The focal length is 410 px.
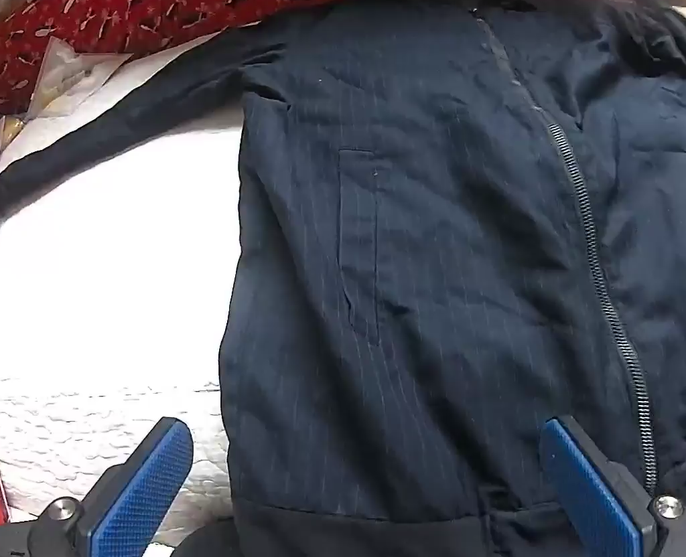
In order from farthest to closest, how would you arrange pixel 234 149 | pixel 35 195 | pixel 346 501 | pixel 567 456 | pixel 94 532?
pixel 35 195, pixel 234 149, pixel 346 501, pixel 567 456, pixel 94 532

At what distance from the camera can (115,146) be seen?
36.8cm

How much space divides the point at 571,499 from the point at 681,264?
0.20 metres

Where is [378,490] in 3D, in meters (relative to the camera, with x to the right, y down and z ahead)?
(0.016, 0.103, 0.181)

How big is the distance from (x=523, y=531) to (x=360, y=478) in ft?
0.30

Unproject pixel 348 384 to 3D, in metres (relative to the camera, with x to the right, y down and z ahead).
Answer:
(0.002, 0.051, 0.194)

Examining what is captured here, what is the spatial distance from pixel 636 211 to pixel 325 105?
239mm

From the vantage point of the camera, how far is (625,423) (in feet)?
0.54

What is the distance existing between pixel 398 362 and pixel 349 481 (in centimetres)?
6.6

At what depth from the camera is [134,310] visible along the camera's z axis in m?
0.26

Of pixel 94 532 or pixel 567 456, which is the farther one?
pixel 567 456

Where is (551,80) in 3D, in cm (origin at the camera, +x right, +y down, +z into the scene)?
(16.9, -16.8, 28.2)

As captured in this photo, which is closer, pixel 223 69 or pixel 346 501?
pixel 346 501

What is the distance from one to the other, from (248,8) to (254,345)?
1.798 feet

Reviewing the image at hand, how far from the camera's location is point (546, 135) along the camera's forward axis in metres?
0.23

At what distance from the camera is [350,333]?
20.5 centimetres

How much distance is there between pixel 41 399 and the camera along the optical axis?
0.827ft

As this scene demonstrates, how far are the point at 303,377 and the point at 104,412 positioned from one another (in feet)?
0.50

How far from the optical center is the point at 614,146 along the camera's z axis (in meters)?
0.24

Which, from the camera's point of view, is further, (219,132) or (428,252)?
(219,132)

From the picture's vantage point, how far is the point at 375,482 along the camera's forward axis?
0.599 ft

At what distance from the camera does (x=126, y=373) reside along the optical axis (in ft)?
0.80

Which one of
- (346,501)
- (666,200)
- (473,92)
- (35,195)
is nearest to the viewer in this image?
(346,501)
